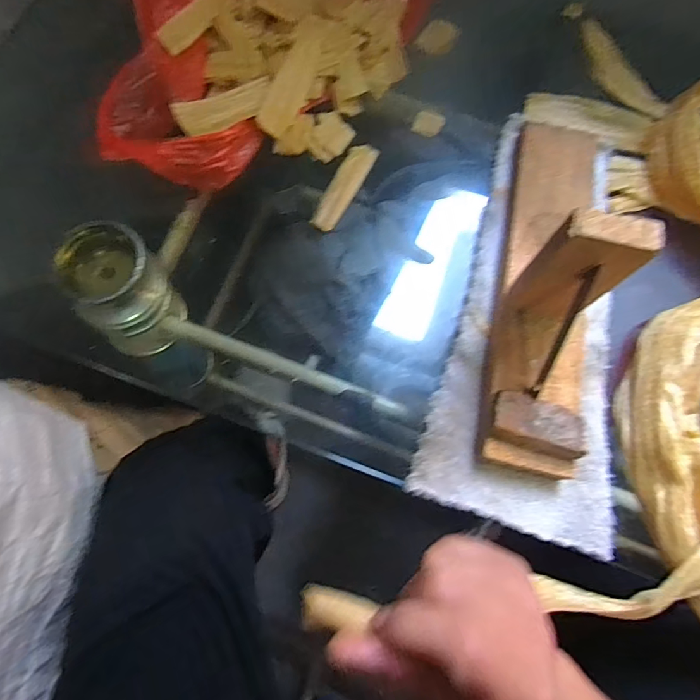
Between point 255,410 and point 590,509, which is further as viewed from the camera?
point 255,410

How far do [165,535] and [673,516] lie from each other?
0.37m

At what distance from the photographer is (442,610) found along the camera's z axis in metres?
0.20

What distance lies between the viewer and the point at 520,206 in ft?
1.23

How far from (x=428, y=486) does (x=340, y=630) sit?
0.13 m

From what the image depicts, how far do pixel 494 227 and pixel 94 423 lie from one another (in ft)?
1.41

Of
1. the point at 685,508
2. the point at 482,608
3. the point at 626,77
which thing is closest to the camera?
the point at 482,608

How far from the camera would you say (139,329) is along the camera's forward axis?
41.3 centimetres

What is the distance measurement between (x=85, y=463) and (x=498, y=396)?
30.4 cm

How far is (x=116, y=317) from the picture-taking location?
1.286 feet

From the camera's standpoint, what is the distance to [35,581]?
29.4 centimetres

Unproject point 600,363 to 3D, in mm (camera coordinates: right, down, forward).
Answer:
(180, 8, 363)

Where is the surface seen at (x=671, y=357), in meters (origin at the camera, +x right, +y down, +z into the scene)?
(0.215, 0.004, 0.342)

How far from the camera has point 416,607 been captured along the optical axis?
0.20 m

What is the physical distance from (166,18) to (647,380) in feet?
1.57

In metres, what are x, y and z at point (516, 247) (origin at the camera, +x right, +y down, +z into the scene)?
(0.122, -0.078, 0.362)

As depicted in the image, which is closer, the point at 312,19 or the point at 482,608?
the point at 482,608

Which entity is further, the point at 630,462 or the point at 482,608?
the point at 630,462

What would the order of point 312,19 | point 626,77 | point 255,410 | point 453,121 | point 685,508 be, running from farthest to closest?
point 255,410 > point 453,121 > point 626,77 > point 312,19 > point 685,508

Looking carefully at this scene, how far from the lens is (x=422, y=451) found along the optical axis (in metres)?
0.33

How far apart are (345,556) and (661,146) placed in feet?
2.10

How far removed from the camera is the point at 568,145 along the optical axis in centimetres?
39.5

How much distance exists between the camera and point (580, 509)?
0.33 m
